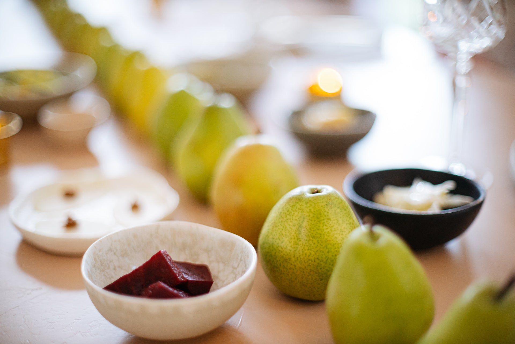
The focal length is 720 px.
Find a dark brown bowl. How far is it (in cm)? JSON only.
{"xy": [413, 220], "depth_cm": 57.0}
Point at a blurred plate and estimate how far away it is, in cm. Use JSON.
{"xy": [90, 208], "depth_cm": 69.2}
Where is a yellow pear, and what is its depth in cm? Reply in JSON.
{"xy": [249, 184], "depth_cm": 60.2}
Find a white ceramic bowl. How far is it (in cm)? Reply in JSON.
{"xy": [180, 247], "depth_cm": 55.8}
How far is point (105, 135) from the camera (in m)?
0.930
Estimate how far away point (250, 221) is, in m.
0.605
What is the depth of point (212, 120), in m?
0.706
